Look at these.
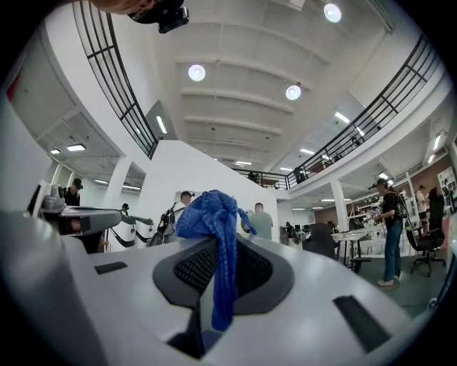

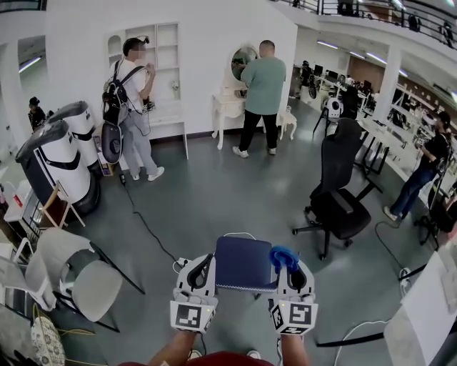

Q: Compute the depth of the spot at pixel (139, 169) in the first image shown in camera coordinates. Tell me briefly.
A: About 2.68 m.
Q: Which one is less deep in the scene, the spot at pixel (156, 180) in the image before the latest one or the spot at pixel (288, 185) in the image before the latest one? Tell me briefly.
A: I'd say the spot at pixel (156, 180) in the image before the latest one.
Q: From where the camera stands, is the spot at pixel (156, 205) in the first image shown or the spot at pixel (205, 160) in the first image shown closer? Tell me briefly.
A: It's the spot at pixel (156, 205) in the first image shown.
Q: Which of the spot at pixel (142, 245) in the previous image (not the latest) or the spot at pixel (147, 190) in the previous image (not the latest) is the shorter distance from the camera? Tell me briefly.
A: The spot at pixel (142, 245) in the previous image (not the latest) is closer.
